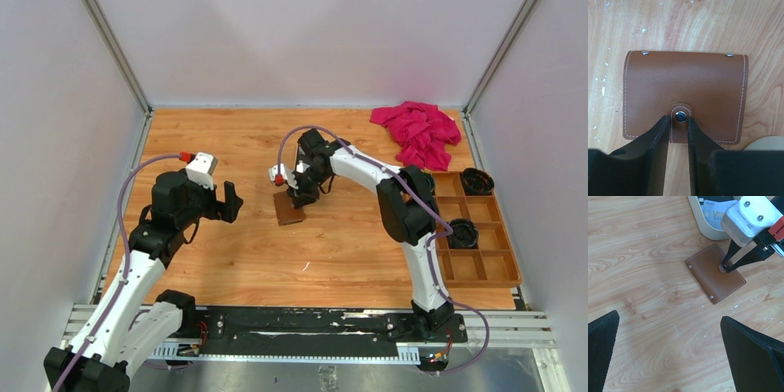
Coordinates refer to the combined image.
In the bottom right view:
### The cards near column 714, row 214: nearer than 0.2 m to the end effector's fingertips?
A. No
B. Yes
A. No

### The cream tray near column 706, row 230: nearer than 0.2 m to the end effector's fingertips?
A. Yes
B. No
B. No

